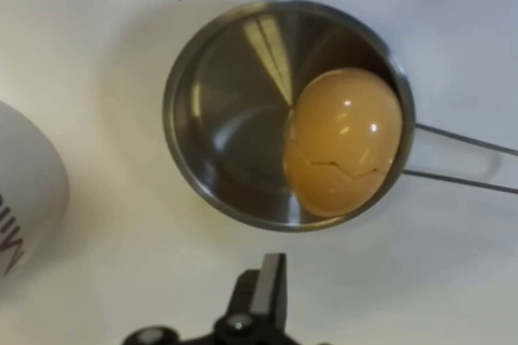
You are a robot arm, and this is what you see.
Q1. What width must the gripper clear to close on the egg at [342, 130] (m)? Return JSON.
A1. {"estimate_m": 0.044}

